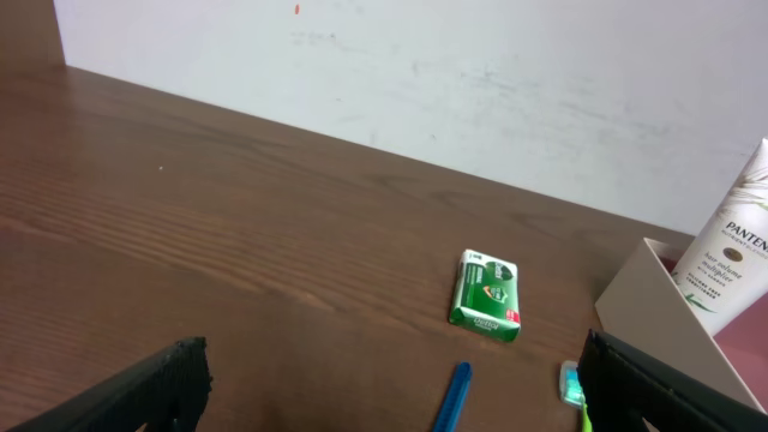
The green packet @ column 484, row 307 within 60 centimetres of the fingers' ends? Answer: yes
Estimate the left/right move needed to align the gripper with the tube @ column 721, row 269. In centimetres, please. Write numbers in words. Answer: right: twenty-six centimetres
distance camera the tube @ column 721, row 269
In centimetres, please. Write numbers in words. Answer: twenty-nine centimetres
